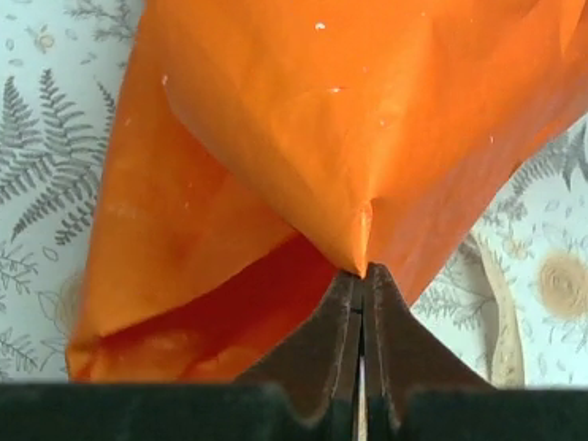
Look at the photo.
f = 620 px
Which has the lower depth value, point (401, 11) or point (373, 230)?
point (373, 230)

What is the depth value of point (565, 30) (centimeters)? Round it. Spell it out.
twenty centimetres

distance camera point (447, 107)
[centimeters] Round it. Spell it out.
sixteen centimetres

